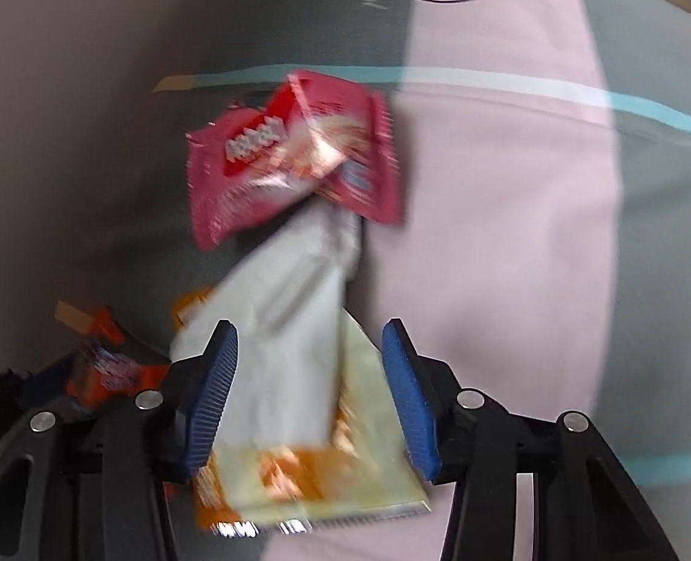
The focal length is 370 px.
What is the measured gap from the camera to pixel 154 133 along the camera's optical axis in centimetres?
23.6

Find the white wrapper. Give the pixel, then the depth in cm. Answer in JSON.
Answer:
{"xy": [278, 341], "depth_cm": 15.9}

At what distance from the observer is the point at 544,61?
180mm

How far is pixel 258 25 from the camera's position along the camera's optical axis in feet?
0.78

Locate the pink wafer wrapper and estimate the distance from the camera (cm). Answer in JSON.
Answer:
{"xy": [291, 155], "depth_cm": 15.8}

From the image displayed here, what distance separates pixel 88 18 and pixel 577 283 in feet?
1.37

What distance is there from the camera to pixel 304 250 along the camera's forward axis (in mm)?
165

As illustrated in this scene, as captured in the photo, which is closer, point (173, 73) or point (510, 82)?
point (510, 82)

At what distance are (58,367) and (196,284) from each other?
0.10m

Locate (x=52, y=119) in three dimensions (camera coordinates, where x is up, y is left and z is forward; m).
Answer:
(0.131, 0.249, 0.220)

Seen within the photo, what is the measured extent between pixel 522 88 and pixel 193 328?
0.736 feet

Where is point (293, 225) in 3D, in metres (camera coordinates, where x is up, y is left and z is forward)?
(0.026, 0.024, 0.172)

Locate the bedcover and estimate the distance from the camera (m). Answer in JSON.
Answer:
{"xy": [525, 240], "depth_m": 0.166}

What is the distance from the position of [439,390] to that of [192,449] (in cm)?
5.9

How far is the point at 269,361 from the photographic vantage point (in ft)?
0.52

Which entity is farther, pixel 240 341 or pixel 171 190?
pixel 171 190

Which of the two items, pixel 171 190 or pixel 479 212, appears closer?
pixel 479 212

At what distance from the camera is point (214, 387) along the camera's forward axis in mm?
94

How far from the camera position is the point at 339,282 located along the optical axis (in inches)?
6.22

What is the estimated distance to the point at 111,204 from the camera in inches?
9.09
